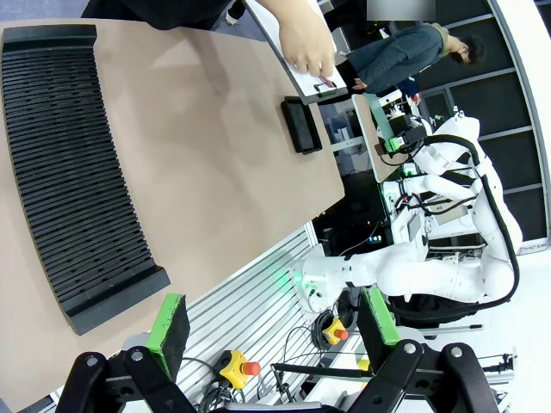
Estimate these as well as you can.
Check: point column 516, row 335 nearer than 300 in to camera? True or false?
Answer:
True.
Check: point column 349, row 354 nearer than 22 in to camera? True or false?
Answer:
False.
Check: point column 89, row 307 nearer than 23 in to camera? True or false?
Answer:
True.
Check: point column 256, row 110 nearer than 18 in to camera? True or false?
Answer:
False.
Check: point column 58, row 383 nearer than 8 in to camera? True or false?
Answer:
False.
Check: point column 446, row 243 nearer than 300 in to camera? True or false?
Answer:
True.
